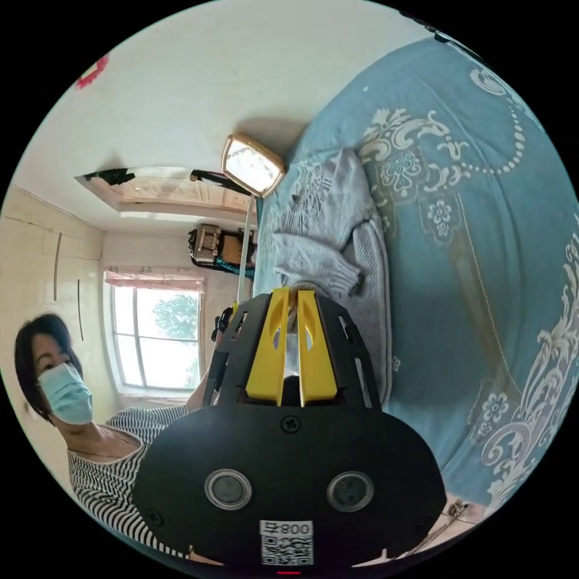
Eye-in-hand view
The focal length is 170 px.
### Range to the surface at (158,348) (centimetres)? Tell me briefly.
The surface at (158,348) appears at a camera distance of 266.8 cm.

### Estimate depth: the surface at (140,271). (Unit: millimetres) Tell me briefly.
The distance between the lens and the surface at (140,271) is 2232 mm.

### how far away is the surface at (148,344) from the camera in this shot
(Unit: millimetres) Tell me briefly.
Seen from the camera, the surface at (148,344) lies at a depth of 2578 mm.

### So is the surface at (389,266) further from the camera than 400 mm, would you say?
no

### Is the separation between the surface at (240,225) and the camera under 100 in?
yes

